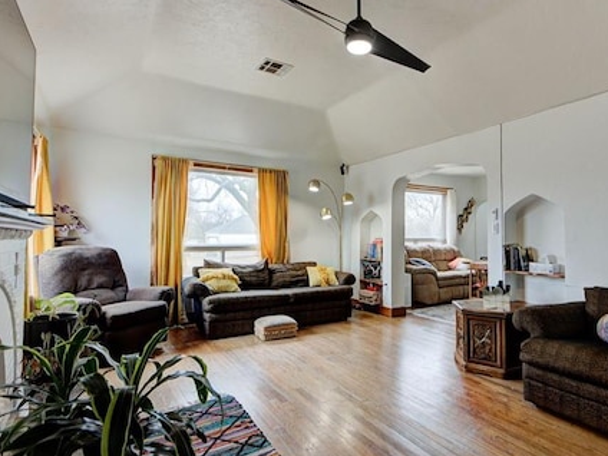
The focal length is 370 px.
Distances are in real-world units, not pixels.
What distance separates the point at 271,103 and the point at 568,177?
12.7ft

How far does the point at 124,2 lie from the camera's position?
312 cm

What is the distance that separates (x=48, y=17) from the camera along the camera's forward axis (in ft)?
10.6

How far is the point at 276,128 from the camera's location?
5.92 metres

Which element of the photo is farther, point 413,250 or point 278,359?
point 413,250

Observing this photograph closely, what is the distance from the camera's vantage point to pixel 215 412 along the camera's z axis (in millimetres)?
2766

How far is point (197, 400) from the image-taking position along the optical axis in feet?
9.95

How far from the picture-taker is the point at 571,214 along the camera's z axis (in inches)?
134

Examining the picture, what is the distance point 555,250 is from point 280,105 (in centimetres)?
406

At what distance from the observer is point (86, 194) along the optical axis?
5.49 meters

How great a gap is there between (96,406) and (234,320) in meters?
4.03

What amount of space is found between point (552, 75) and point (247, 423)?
400 centimetres

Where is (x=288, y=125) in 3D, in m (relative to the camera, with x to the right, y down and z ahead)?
(-0.17, -1.57, 5.94)

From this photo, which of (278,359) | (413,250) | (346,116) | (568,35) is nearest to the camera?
(568,35)

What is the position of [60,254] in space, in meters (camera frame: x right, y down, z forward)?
(-2.71, 0.33, 4.77)

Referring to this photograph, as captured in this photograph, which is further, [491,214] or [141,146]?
[141,146]

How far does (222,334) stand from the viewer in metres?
4.91

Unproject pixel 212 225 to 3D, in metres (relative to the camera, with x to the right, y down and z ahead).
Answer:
(-1.40, -0.01, 6.34)

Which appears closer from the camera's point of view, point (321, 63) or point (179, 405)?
point (179, 405)

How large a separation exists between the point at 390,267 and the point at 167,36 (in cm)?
415

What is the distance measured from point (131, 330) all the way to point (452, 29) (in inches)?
172

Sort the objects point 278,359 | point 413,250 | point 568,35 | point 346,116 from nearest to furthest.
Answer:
point 568,35
point 278,359
point 346,116
point 413,250

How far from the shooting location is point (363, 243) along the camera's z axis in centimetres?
683
